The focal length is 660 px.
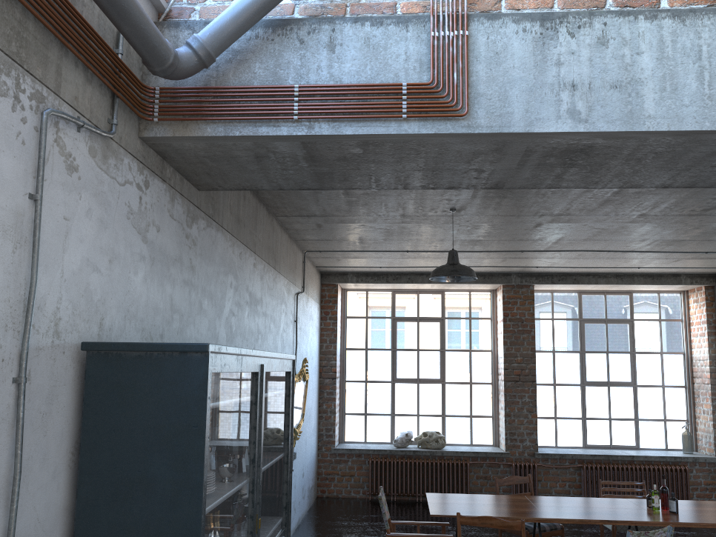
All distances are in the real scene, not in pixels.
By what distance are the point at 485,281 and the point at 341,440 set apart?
3.94 m

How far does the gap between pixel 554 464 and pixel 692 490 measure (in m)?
2.26

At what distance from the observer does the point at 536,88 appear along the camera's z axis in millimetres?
3456

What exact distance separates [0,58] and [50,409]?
136cm

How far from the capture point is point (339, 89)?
11.5ft

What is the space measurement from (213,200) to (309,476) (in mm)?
6575

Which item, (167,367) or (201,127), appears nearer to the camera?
(167,367)

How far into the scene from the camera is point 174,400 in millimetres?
2797

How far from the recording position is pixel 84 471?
277 cm

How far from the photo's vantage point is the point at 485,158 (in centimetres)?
385

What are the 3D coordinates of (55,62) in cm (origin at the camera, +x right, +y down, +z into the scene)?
(-125, -85, 271)

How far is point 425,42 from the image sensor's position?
3.53m

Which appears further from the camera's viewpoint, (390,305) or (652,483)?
(390,305)

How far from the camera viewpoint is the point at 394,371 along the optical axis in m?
12.3

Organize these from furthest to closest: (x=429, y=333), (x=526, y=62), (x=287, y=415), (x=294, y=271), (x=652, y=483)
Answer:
(x=429, y=333) > (x=652, y=483) > (x=294, y=271) > (x=287, y=415) > (x=526, y=62)

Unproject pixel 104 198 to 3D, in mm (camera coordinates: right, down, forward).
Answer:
(-1220, -335, 3151)

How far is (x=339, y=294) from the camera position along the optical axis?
1217cm

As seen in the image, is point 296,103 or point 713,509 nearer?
point 296,103

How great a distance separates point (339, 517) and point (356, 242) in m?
4.14

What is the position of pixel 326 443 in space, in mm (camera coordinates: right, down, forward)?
(-549, 3043, 11400)

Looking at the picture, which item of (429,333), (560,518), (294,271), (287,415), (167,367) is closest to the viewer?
(167,367)

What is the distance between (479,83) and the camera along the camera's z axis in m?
3.48

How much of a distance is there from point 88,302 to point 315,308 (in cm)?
805
